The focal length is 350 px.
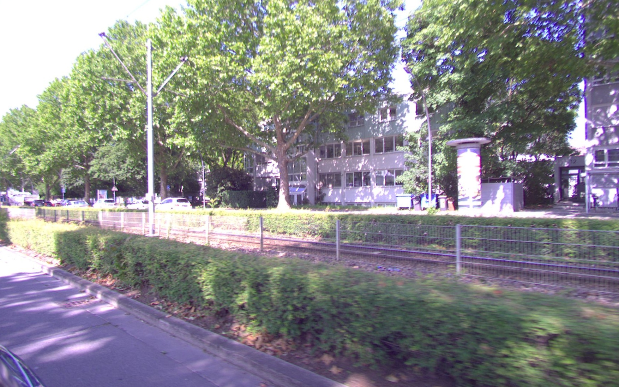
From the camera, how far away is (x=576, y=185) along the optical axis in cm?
3466

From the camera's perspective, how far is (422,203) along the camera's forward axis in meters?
25.4

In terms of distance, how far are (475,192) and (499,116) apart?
4.99 metres

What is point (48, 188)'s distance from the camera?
255ft

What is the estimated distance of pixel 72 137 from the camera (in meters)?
54.0

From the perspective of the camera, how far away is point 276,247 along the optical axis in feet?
31.8

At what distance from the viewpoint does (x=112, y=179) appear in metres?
60.4

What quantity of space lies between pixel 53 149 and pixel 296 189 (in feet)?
132

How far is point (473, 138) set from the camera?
772 inches

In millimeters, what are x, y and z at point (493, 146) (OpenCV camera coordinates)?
(11800, -2946, 22764)

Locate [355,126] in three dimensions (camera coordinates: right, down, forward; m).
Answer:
(4.94, -7.06, 38.27)

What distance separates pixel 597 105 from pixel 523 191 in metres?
8.27

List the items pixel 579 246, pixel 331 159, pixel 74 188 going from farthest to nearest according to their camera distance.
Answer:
pixel 74 188, pixel 331 159, pixel 579 246

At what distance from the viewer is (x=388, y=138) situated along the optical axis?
38297 millimetres

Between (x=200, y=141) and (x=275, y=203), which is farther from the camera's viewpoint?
(x=275, y=203)

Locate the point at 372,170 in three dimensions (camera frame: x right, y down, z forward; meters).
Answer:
(6.63, -2.31, 37.10)

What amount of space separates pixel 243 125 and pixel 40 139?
42.8 m

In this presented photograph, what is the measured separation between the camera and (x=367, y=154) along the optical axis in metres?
37.4

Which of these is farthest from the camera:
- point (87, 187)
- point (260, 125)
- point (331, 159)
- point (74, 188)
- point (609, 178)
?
point (74, 188)

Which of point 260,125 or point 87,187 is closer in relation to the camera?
point 260,125

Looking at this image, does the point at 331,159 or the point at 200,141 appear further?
the point at 331,159

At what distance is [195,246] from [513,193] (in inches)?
778

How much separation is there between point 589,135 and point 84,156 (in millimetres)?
69458
